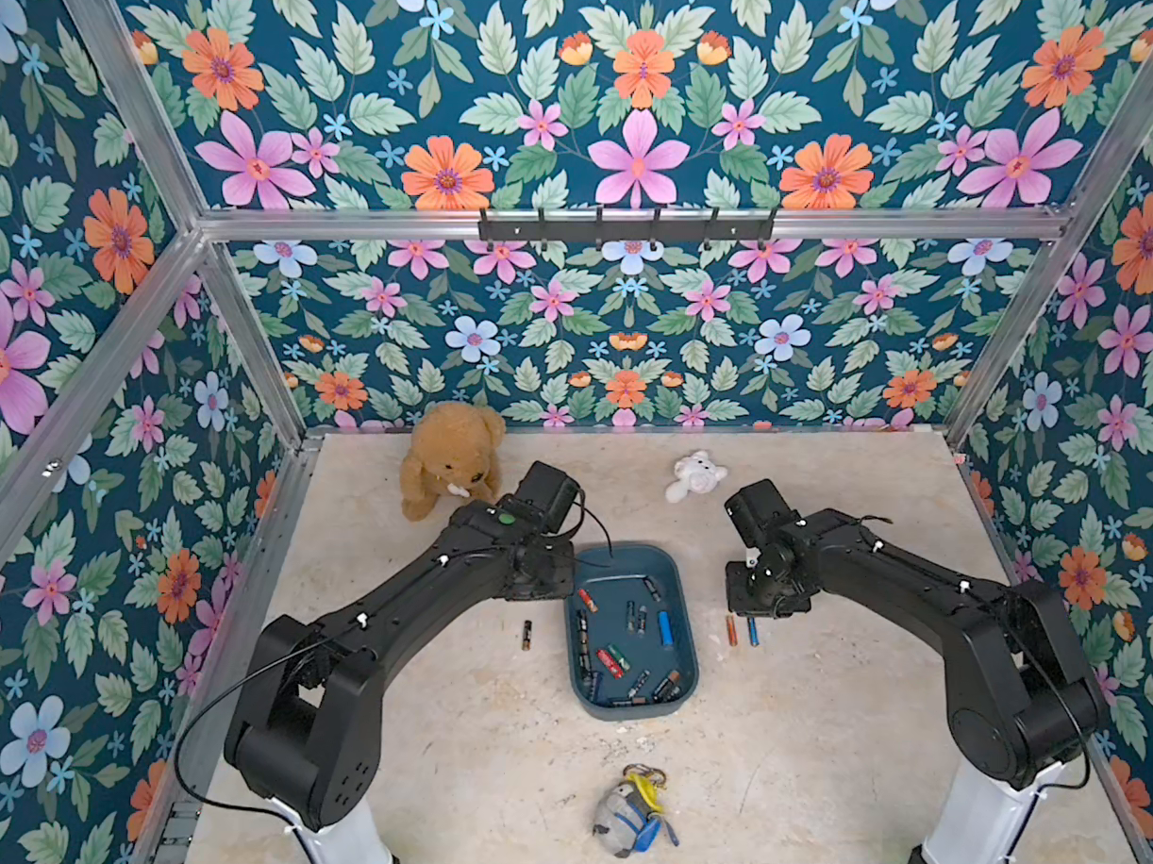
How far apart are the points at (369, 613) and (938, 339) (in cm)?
100.8
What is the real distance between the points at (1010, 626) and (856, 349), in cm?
70.1
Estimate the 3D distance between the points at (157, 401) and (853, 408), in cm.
109.0
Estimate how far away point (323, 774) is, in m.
0.464
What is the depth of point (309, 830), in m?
0.493
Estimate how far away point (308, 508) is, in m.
1.131
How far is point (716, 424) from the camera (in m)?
1.253
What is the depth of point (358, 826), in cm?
57.9
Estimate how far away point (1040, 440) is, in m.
1.050
